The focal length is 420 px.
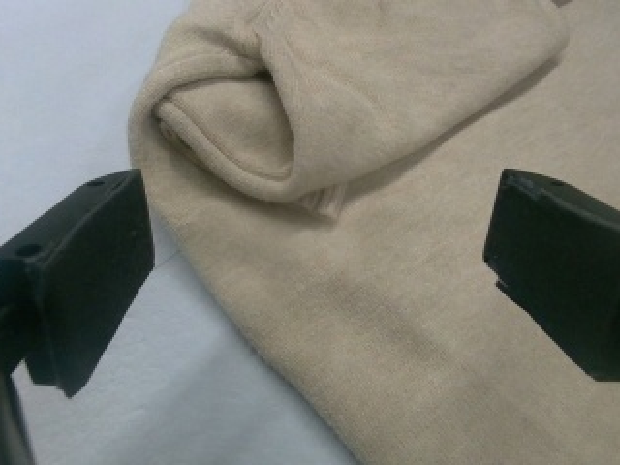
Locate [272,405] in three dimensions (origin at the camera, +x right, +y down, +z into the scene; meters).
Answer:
(-0.012, 0.053, 0.129)

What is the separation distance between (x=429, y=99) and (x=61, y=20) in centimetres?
20.1

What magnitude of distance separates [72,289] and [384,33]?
6.93 inches

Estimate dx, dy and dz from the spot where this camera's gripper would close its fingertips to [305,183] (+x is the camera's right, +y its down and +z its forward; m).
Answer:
(-0.002, -0.013, 0.038)

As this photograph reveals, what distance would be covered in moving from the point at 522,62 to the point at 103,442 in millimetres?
223

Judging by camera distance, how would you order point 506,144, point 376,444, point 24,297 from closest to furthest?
point 24,297 → point 376,444 → point 506,144

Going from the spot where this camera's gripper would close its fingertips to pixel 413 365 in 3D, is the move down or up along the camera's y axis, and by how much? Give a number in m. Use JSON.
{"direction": "down", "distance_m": 0.045}

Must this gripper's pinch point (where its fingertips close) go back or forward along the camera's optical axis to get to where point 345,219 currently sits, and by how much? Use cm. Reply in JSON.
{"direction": "forward", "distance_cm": 4.6}

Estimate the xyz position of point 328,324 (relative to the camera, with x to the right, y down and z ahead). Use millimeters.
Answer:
(6, 29, 134)

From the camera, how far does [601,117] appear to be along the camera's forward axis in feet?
0.628

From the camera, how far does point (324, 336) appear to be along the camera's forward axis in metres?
0.132

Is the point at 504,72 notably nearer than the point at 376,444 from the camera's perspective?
No

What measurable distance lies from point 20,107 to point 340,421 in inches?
7.62

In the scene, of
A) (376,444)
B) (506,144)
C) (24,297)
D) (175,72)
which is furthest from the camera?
(506,144)

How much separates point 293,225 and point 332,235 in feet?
0.047

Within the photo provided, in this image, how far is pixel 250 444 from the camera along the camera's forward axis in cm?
12.3

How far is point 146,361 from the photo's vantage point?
0.432 feet

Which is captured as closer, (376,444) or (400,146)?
(376,444)

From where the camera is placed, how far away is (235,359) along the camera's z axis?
13.5 centimetres

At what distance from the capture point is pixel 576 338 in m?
0.078

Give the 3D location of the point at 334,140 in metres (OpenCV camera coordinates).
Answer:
(0.008, -0.032, 0.147)

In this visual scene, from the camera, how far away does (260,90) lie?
16.0 centimetres

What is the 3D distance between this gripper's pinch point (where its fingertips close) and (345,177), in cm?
5.1

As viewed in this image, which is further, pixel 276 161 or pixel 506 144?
pixel 506 144

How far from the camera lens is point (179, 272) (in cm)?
14.8

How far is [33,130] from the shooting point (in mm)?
181

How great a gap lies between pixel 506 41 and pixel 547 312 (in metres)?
0.162
